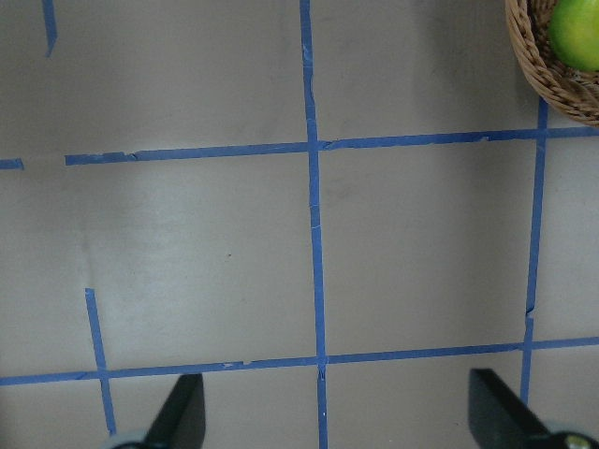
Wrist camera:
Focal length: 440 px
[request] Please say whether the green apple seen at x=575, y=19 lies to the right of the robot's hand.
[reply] Yes
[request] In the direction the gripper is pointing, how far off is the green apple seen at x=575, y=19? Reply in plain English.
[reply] The gripper's remaining advance to be level with the green apple seen at x=575, y=19 is 0.220 meters.
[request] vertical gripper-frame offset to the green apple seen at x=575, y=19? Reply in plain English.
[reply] In the eye-in-hand camera, the up/down gap between the gripper's aim and the green apple seen at x=575, y=19 is 0.204 meters up.
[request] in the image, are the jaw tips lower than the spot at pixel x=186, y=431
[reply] No.
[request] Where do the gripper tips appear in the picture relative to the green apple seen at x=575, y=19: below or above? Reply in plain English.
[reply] In the picture, the gripper tips are below the green apple seen at x=575, y=19.
